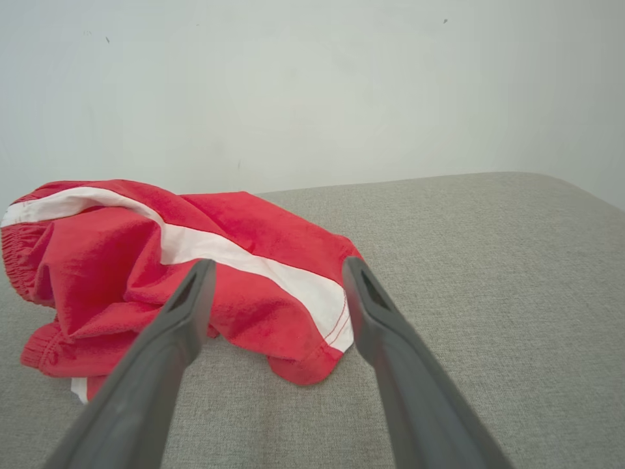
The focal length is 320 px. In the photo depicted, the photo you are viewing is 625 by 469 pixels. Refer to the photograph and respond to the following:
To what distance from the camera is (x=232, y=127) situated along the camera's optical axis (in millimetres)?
610

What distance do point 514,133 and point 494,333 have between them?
0.55 meters

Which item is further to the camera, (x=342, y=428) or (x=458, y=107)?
(x=458, y=107)

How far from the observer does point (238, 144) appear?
0.62 m

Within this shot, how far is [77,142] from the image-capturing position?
0.62m

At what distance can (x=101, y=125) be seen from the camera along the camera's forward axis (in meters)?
0.60

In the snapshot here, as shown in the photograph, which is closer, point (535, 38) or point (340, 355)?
point (340, 355)

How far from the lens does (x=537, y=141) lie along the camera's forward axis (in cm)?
62.7

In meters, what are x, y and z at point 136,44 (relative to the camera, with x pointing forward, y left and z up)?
(0.544, 0.306, 0.330)

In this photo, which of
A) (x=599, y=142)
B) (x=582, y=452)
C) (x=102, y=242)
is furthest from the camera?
(x=599, y=142)

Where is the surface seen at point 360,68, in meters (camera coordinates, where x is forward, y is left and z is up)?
(0.571, -0.081, 0.284)

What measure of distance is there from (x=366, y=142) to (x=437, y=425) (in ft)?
2.00

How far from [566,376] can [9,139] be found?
0.93 meters

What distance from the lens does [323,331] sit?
0.660 ft

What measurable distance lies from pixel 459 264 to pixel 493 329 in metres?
0.07

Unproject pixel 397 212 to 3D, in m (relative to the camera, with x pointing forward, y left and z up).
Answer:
(0.366, -0.095, 0.024)

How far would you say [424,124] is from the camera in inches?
24.13

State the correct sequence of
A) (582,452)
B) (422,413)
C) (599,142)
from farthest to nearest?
(599,142) → (582,452) → (422,413)

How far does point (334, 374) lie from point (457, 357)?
0.08 m

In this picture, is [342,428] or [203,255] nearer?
[342,428]

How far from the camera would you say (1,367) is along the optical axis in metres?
0.21

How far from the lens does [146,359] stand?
67mm

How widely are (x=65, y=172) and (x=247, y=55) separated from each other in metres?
0.46
